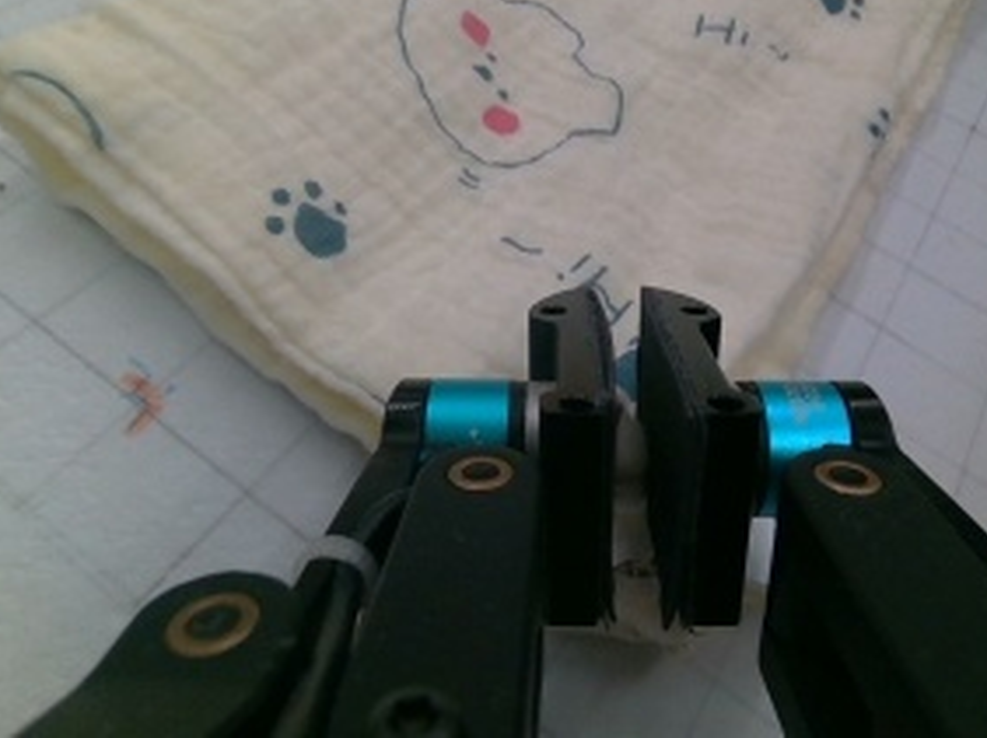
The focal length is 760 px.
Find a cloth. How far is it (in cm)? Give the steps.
Location: (453, 106)
Opposite edges: (43, 171), (887, 171)
Apparent size = 887 - 43 = 844 px
True size: about 17.7 cm
Distance = focal length * true size / apparent size = 760 * 17.7 / 844 = 15.9 cm
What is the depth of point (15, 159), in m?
0.143
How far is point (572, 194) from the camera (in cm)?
15.7
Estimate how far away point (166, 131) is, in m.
0.132
